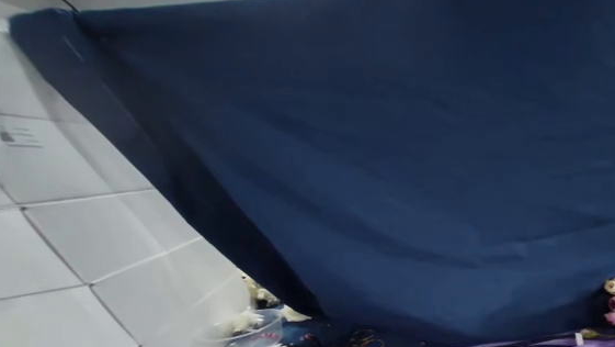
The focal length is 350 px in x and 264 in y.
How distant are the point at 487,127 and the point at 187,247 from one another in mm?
594

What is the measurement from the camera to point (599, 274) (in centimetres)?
38.1

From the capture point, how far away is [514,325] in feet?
1.285

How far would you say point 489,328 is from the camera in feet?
1.315

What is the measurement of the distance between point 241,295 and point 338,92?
0.587 metres

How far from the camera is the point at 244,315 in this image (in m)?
0.755

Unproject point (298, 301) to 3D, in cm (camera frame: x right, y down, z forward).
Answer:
(-3.2, 31.1, 65.8)

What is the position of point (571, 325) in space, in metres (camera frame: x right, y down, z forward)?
(0.365, 0.276, 0.365)

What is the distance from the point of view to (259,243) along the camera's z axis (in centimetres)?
62.2

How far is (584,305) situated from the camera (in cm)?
36.9

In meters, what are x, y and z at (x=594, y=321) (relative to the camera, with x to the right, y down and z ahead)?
(0.401, 0.267, 0.357)

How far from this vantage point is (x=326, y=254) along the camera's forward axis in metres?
0.535

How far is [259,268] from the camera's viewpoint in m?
0.644

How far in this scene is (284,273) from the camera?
0.633 metres
